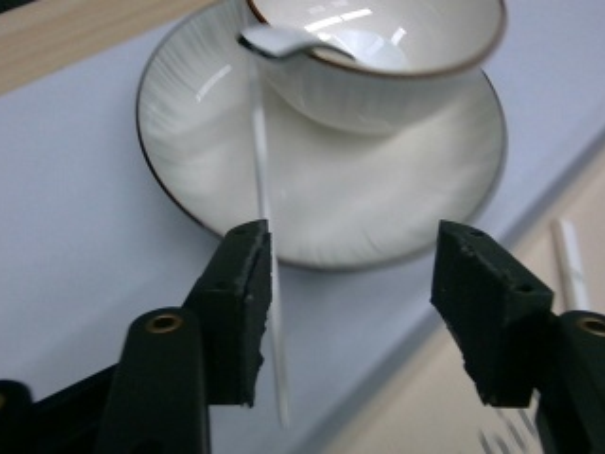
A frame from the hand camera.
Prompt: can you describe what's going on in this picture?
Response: a pale bowl with a dark rim sits on a matching plate, with a spoon resting on the bowl's edge. a long thin white stick lies across the plate, and two black gripper fingers reach in from the bottom. some fork-like tines are partly visible at the lower right.

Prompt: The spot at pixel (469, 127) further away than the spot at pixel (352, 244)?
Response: yes

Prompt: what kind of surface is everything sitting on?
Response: the dishes are on a flat, pale bluish-white surface with light wood-toned areas beside it.

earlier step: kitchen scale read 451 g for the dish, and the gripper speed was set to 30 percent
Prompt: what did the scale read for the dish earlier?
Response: the scale read 451 g.

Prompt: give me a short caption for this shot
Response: robot gripper reaching toward tableware

